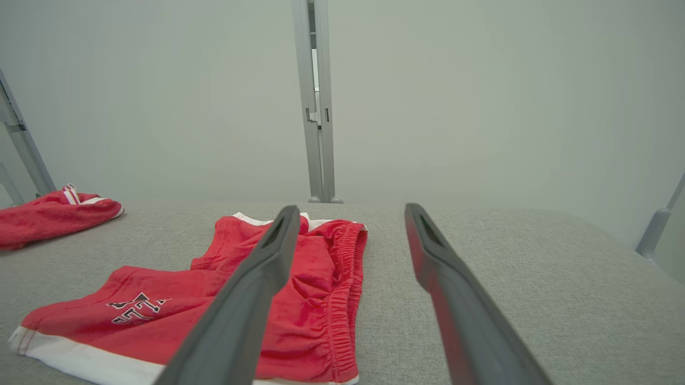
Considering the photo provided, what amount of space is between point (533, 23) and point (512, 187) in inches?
15.73

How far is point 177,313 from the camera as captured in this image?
0.240m

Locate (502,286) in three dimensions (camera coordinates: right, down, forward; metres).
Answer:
(0.174, 0.104, 0.285)

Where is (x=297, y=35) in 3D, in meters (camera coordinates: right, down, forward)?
(-0.111, -0.382, 0.636)

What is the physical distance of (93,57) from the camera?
2.327 ft

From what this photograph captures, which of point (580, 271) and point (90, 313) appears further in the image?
point (580, 271)

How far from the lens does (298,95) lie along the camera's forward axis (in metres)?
0.695

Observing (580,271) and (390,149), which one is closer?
(580,271)

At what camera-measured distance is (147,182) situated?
864mm

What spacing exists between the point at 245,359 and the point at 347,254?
0.235 m

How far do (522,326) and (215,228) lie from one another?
384mm

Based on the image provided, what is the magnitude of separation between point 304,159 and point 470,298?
726mm

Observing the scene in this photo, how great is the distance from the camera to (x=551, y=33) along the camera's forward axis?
1.886ft

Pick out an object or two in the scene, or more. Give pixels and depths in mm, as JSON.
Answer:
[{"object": "garment", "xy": [321, 300], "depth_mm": 236}]

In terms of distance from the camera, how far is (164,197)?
0.879 m

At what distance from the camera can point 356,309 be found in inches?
10.11

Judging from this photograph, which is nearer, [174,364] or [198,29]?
[174,364]

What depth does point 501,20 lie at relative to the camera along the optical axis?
22.70 inches
